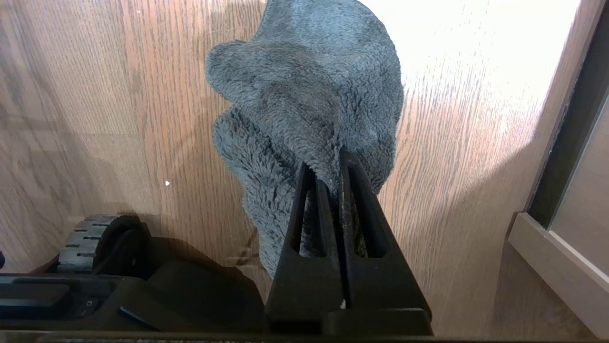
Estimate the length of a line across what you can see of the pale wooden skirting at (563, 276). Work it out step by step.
Real size ~ 6.6 cm
Edge pixels: (551, 288), (583, 257)
Size in pixels = sqrt((583 - 551)**2 + (288 - 257)**2) = 45 px
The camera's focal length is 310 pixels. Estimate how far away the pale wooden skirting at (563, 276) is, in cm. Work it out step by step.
Distance = focal length * real size / size in pixels = 310 * 6.6 / 45 = 45.5 cm
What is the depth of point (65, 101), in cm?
46.7
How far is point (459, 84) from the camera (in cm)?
44.2
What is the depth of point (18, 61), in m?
0.445
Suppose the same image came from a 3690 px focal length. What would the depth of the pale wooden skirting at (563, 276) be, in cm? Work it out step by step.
Distance = focal length * real size / size in pixels = 3690 * 6.6 / 45 = 541.2 cm
